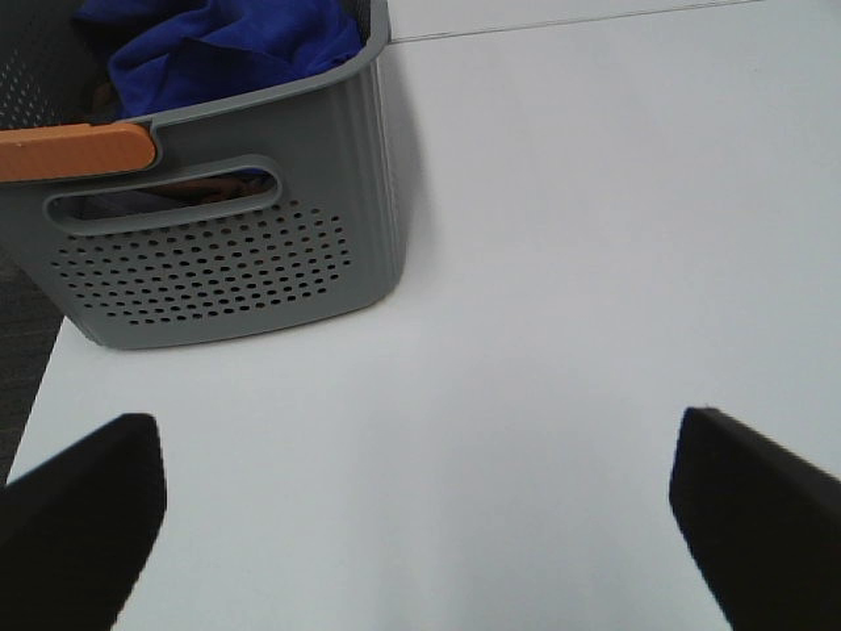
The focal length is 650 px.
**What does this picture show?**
It shows a plastic laundry-style basket of fabric on a white tabletop, seen from between two gripper fingers.

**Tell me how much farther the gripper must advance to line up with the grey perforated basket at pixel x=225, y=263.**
26.8 centimetres

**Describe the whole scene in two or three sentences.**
A grey plastic basket with small holes in its side stands on a plain white surface, holding blue and brown fabric. An orange piece sits on its rim at the left. Two dark gripper fingers reach in from the lower corners, and the rest of the white surface is bare.

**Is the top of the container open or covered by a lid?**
The top is open, with no lid on it.

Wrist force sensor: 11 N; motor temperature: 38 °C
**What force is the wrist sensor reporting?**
The wrist sensor is reporting 11 N.

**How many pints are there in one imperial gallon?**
There are eight pints in one imperial gallon.

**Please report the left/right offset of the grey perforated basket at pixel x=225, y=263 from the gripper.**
11.1 centimetres to the left

